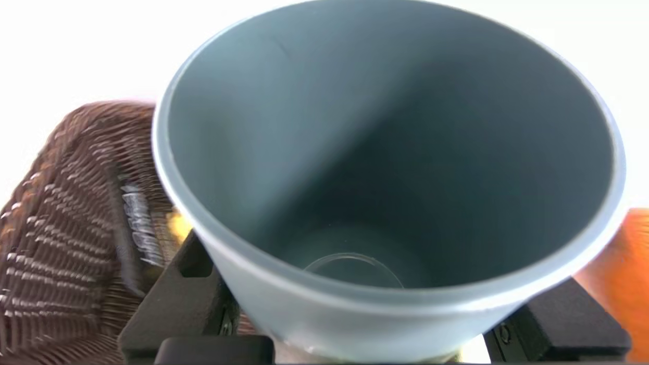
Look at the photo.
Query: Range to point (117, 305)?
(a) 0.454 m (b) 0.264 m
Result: b
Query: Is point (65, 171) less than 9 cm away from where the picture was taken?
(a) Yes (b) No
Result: b
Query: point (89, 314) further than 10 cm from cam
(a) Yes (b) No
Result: a
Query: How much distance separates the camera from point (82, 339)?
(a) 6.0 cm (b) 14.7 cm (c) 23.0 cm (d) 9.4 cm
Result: c
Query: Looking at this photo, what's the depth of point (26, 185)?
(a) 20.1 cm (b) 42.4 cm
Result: a
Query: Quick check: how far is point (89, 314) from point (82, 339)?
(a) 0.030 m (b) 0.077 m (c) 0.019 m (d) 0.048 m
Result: c
